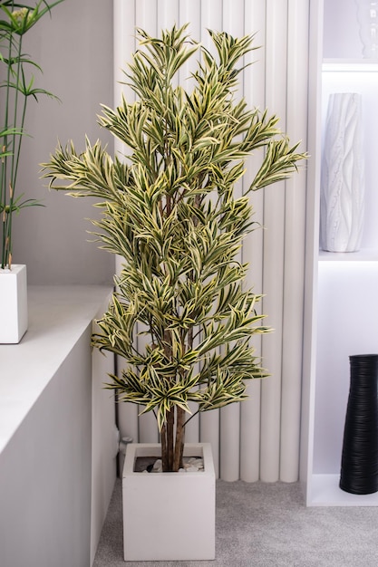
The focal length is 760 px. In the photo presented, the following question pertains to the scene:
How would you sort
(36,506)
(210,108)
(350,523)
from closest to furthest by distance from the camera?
(36,506)
(210,108)
(350,523)

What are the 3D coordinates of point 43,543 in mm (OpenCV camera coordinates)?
(-275, 491, 1425)

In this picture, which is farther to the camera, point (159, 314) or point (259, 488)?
point (259, 488)

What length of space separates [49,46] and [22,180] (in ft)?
1.55

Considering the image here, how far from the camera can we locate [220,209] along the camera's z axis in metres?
2.07

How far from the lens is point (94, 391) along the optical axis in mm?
2199

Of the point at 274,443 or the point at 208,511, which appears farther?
the point at 274,443

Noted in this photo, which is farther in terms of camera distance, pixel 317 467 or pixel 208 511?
pixel 317 467

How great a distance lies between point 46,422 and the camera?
1457 millimetres

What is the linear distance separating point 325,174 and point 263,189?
224 mm

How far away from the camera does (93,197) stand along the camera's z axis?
8.89 ft

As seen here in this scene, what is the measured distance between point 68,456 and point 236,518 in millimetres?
929

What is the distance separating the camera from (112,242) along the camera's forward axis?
6.80ft

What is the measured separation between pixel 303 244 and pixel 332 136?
38 centimetres

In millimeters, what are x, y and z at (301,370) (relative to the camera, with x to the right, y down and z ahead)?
(397, 309, 2676)

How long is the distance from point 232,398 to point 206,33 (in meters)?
1.22

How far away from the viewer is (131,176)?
2.10 metres

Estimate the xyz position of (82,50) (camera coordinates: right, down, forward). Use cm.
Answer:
(-37, -81, 263)

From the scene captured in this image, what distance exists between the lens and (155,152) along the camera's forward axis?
6.60ft

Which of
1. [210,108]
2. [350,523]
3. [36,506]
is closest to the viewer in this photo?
[36,506]

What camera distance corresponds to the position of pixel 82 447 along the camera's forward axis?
198 centimetres

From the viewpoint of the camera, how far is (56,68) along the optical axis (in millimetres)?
2633

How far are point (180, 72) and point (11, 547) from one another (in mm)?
1774
